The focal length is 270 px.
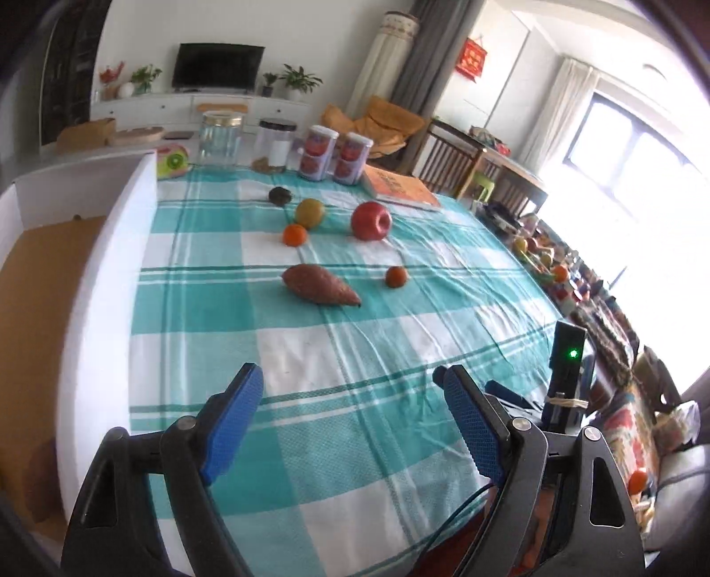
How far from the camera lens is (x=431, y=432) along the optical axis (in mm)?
247

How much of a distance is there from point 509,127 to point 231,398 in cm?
360.1

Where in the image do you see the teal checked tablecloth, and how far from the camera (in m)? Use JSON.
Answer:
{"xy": [377, 355], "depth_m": 0.298}

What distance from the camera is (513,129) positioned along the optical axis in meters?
2.425

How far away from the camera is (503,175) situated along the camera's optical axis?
9.349 ft

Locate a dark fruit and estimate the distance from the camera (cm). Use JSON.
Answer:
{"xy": [280, 195], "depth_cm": 44.4}

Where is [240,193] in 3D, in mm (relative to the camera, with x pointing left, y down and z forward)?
(202, -182, 446)

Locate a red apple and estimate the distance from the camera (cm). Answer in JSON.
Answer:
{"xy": [371, 221], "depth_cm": 42.7}

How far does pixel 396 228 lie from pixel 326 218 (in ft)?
0.476

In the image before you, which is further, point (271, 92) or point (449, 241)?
point (271, 92)

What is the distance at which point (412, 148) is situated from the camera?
7.623 feet

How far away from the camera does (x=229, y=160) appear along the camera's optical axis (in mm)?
477

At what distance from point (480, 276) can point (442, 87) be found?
2379 mm

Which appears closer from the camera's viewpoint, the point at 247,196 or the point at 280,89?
the point at 247,196

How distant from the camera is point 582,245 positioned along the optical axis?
2.280m

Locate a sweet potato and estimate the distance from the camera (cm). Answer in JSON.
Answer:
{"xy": [321, 290], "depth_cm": 30.5}

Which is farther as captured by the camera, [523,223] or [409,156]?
[409,156]

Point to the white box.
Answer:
(102,284)

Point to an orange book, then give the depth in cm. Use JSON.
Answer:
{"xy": [402, 189], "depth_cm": 65.3}

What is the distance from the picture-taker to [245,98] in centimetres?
197.0

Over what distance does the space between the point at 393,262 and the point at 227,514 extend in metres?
0.404

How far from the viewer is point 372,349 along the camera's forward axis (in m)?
0.302

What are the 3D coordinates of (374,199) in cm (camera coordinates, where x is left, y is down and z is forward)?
(-5.4, -21.7, 60.5)
